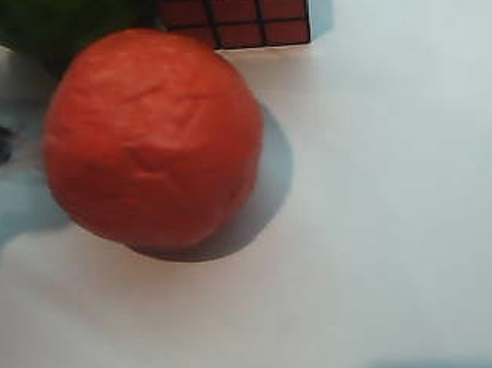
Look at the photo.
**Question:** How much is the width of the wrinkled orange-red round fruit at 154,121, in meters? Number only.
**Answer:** 0.066

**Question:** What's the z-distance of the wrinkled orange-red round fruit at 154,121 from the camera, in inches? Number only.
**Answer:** 8.2

